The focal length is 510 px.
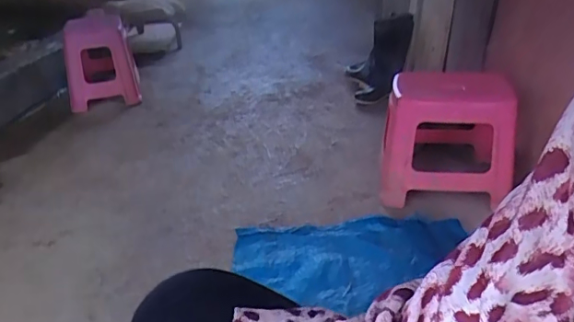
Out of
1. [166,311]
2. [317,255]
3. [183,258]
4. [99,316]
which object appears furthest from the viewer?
[183,258]

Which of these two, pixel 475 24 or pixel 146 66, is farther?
pixel 146 66

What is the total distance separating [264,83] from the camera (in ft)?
7.806

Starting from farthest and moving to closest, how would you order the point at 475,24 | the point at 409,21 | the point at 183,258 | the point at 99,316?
the point at 409,21 > the point at 475,24 > the point at 183,258 > the point at 99,316

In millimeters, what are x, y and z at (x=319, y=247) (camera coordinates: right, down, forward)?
(78, 210, 1239)

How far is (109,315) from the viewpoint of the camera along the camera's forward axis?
42.97 inches

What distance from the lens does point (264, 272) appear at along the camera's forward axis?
119.5cm

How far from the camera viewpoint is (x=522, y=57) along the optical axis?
1299 millimetres

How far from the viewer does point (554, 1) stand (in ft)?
3.937

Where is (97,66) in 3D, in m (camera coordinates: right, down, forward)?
(-0.923, -0.459, 2.475)

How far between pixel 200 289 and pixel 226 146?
4.320ft

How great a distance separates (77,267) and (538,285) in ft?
3.841

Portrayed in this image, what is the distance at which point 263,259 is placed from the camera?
4.000ft

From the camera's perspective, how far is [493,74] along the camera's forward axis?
1.368 meters

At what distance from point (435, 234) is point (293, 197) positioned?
0.418 metres

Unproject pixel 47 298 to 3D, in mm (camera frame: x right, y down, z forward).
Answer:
(-549, 315, 1167)

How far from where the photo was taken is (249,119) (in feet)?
6.597

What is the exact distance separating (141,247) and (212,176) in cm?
34.0

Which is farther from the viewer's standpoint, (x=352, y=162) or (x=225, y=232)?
(x=352, y=162)

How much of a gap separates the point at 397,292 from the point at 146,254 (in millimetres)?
1089

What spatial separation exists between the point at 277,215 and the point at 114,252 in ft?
1.423

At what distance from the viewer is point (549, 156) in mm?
264

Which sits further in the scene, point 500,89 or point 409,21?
point 409,21
